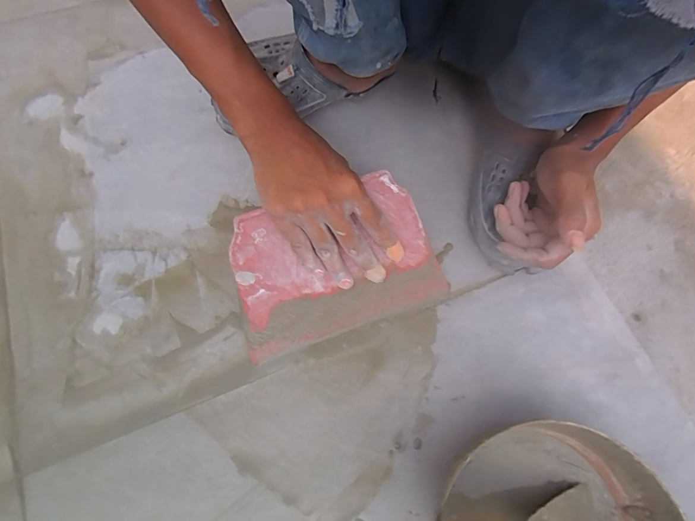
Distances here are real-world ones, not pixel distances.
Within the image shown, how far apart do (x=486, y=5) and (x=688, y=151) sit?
0.373 meters

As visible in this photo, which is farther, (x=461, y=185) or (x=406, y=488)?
(x=461, y=185)

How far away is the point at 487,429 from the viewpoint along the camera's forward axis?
334 millimetres

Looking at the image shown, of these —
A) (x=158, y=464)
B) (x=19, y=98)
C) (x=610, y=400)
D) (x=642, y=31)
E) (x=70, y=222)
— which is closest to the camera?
(x=642, y=31)

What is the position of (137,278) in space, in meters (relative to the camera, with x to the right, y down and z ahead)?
(-0.228, 0.020, 0.379)

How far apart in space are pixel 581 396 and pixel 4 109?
2.494 ft

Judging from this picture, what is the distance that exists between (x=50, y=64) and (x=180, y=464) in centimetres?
54.8

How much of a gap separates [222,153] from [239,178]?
46 mm

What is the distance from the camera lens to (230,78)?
0.287 metres

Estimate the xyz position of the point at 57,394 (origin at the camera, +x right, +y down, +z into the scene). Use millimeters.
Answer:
(-280, 130, 338)

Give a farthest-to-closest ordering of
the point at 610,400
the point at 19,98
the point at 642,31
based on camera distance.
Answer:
1. the point at 19,98
2. the point at 610,400
3. the point at 642,31

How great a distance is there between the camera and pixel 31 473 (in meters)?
0.316

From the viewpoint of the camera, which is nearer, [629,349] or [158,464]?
[158,464]

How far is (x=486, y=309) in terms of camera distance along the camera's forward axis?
0.376m

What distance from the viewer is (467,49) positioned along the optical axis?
1.188 ft

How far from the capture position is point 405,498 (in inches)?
12.51

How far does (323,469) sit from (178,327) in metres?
0.200

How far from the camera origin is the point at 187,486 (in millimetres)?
313

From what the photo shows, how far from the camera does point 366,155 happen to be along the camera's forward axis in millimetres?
439

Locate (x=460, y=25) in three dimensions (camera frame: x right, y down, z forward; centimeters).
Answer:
(11.0, -22.9, 34.1)

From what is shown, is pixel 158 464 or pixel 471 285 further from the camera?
pixel 471 285

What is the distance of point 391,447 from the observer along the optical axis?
1.088 ft

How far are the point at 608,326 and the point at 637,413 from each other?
0.086 m
